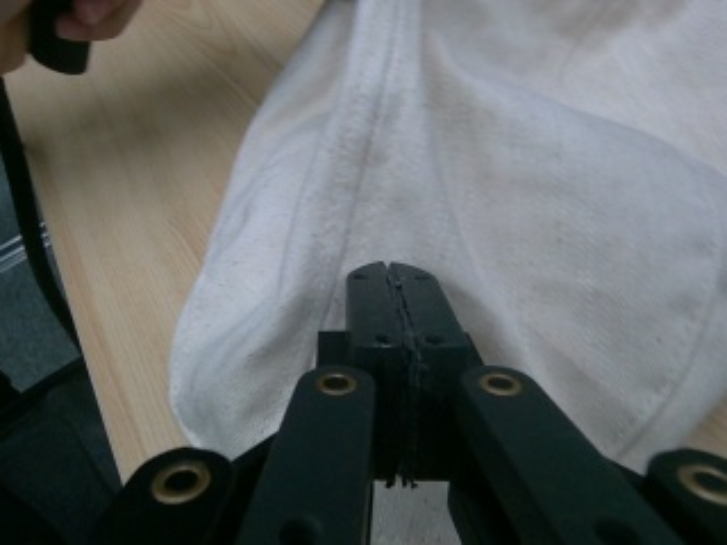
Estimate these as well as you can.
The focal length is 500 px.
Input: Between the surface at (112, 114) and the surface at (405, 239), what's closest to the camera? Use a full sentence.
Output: Between the surface at (112, 114) and the surface at (405, 239), the one more in the foreground is the surface at (405, 239).
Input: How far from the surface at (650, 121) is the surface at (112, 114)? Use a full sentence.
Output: Measured in 3D, the distance from the surface at (112, 114) to the surface at (650, 121) is 26.3 cm.
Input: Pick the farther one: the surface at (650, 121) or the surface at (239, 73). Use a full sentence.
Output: Of the pair the surface at (650, 121) and the surface at (239, 73), the one farther out is the surface at (239, 73).
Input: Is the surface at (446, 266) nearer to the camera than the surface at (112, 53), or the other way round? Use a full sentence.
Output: The nearer to the camera, of the surface at (112, 53) and the surface at (446, 266), is the surface at (446, 266).
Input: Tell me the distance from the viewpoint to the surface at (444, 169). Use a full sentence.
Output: Seen from the camera, the surface at (444, 169) lies at a depth of 15.8 cm.
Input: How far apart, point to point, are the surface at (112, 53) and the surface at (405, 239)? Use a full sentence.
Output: In the real scene, the surface at (112, 53) and the surface at (405, 239) are separated by 28.2 cm, point to point.
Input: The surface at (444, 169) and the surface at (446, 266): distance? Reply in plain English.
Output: Straight-line distance, the surface at (444, 169) to the surface at (446, 266): 4.2 cm.
